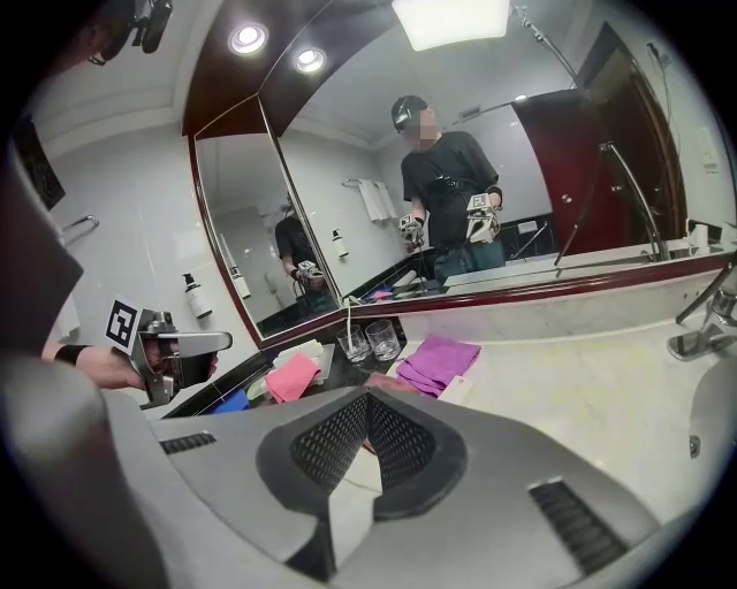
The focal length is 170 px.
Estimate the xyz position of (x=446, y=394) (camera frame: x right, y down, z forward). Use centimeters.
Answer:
(12.9, 16.3, 26.1)

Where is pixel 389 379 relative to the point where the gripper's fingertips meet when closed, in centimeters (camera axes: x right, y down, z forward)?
(5.1, 12.7, 26.1)

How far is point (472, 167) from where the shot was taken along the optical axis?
69.3cm

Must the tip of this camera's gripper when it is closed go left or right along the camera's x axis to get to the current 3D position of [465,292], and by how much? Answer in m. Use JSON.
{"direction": "right", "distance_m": 0.220}

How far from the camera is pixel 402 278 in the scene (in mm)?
1582

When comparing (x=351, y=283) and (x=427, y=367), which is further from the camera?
(x=351, y=283)

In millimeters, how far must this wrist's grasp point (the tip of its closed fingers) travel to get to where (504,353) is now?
362

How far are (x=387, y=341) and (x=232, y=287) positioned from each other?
2.037 ft

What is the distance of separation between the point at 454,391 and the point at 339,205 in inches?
47.73

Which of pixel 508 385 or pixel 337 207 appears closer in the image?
pixel 508 385

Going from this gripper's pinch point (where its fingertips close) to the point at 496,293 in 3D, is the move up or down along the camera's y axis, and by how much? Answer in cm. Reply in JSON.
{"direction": "up", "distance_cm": 6.3}

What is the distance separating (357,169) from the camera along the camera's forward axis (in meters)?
1.310

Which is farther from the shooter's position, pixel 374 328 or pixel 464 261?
pixel 464 261

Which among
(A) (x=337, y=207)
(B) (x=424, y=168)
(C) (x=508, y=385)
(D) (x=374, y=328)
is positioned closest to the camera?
(C) (x=508, y=385)

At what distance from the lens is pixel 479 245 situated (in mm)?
828

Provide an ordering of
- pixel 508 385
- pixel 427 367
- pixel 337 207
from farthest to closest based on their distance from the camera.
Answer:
pixel 337 207
pixel 427 367
pixel 508 385

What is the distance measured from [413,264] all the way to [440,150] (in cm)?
120.4

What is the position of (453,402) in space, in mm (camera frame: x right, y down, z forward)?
(133, 167, 240)

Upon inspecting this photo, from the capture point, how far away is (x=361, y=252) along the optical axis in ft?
3.957

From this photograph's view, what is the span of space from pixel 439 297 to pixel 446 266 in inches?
25.95

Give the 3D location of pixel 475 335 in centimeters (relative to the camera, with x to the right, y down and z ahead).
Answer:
(24.9, 8.7, 37.2)

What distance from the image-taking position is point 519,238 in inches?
67.28

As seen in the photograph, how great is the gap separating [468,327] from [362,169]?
160.9 centimetres

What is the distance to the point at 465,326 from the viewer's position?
14.88 inches

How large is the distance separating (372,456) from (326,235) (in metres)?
1.025

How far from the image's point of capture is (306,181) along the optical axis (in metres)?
0.914

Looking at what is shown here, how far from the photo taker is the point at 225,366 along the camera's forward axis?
530 millimetres
